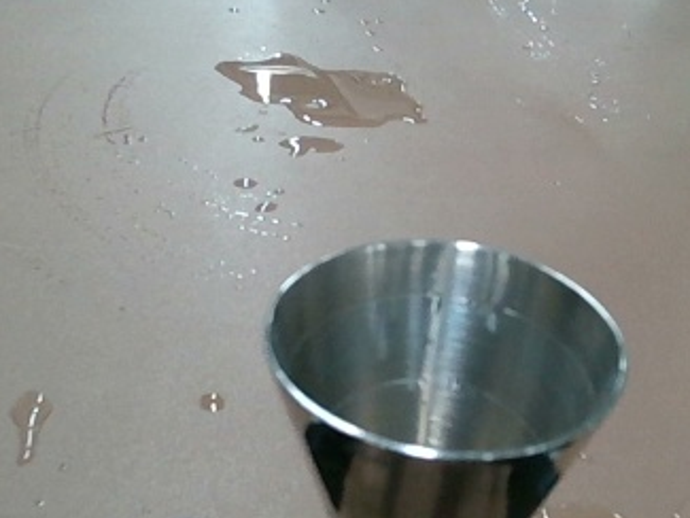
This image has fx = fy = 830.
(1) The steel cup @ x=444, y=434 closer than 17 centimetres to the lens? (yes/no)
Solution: Yes
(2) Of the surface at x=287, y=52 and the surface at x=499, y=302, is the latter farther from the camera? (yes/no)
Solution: No
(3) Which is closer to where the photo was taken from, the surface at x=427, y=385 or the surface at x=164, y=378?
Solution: The surface at x=427, y=385
